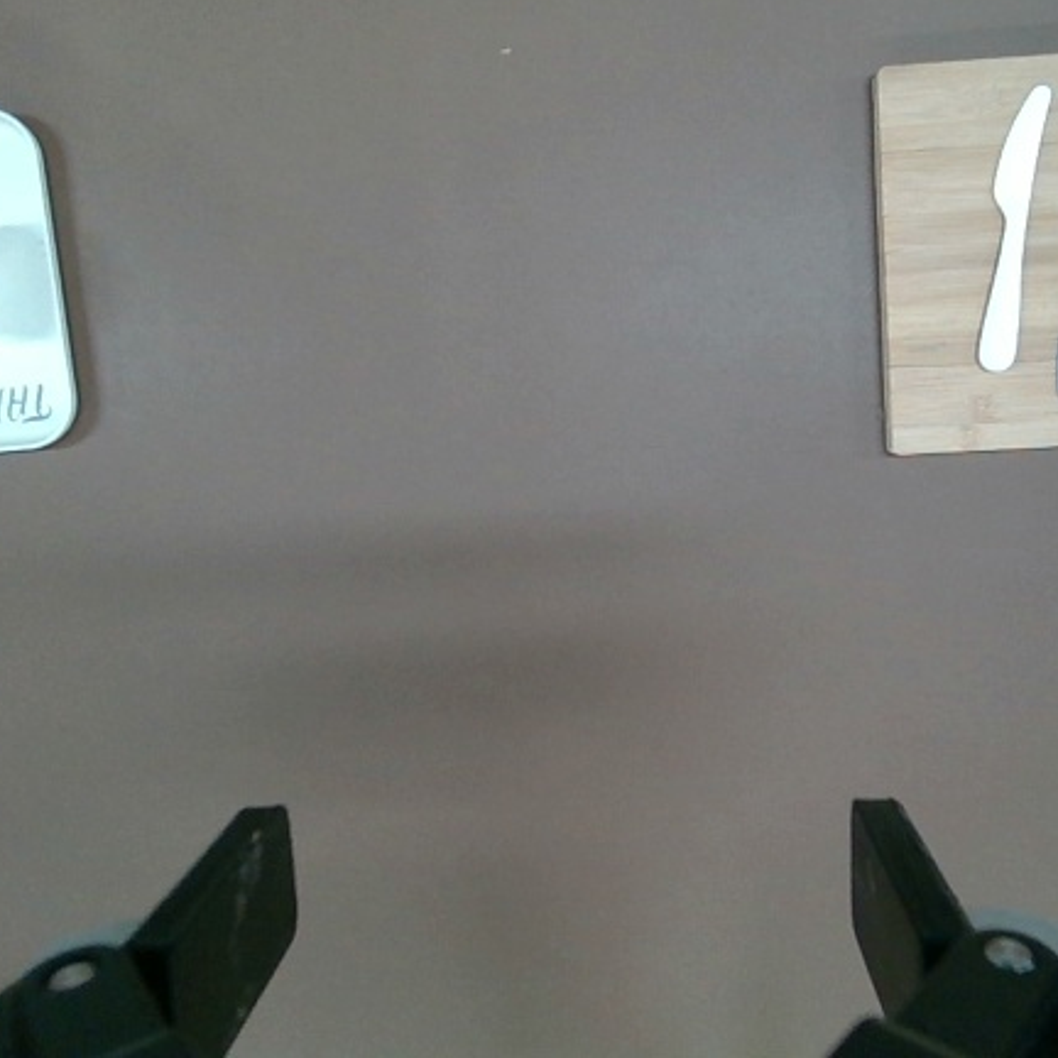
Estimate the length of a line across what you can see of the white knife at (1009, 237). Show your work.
Actual span ≈ 16.7 cm
Edges: (992, 371), (1028, 96)
Span in pixels = sqrt((1028 - 992)^2 + (371 - 96)^2) = 277 px
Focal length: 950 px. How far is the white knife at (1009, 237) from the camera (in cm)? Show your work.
Distance = focal length * actual span / span in pixels = 950 * 16.7 / 277 = 57.3 cm
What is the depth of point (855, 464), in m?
0.610
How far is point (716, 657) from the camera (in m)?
0.626
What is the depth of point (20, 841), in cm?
66.1
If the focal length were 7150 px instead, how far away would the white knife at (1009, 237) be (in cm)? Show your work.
Distance = focal length * actual span / span in pixels = 7150 * 16.7 / 277 = 431.1 cm
